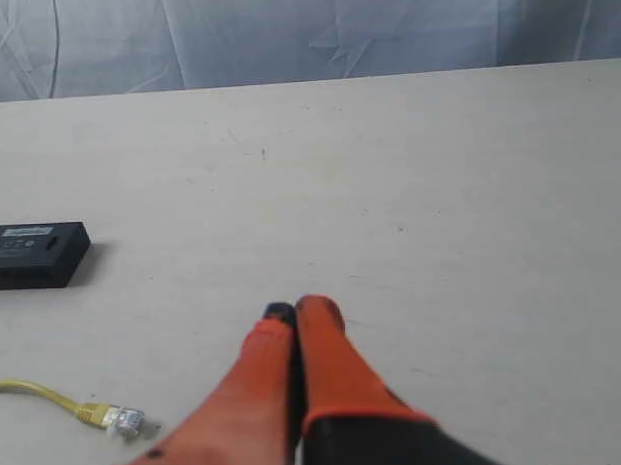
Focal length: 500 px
(1) How far laterally do the gripper fingers have to travel to be aligned with the black network box located at (x=27, y=253)?
Options: left: 20 centimetres | right: 20 centimetres
Solution: left: 20 centimetres
(2) What's the along-axis gap between the gripper tips and the black network box located at (x=27, y=253)?
Options: 25 centimetres | 16 centimetres
Solution: 25 centimetres
